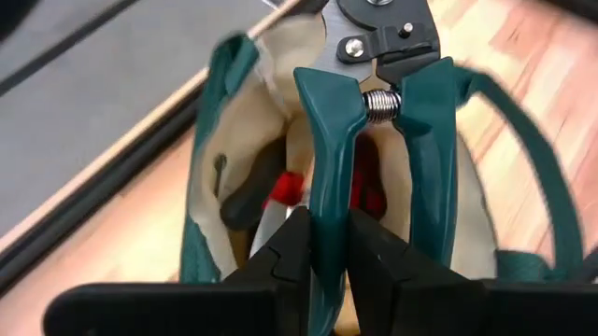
Q: Please tell me whether the spot at (x=411, y=260) or the spot at (x=48, y=243) is farther from the camera.
A: spot at (x=48, y=243)
Q: Compute the depth of the spot at (x=97, y=281) in camera coordinates. (Unit: m)
A: 0.27
Q: At what distance from the camera does the spot at (x=49, y=291) appear (m)?
A: 0.27
